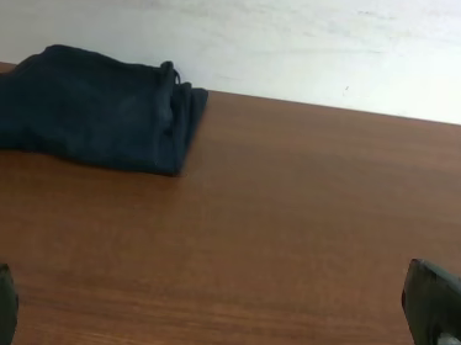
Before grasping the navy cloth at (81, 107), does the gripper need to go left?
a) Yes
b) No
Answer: a) Yes
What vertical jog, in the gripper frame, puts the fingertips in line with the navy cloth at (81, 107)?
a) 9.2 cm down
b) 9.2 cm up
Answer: a) 9.2 cm down
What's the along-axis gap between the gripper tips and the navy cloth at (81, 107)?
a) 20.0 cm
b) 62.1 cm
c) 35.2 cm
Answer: c) 35.2 cm
